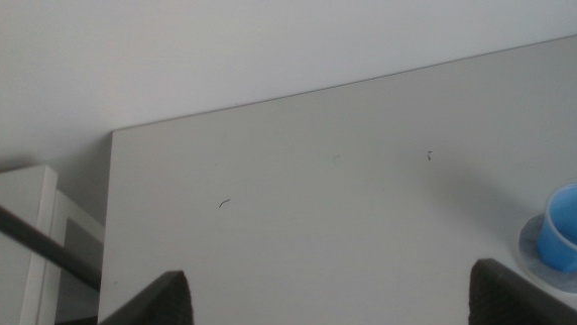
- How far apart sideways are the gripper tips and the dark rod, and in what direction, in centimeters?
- left 29.3 centimetres
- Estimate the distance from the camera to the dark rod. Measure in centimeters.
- approximately 43.1 centimetres
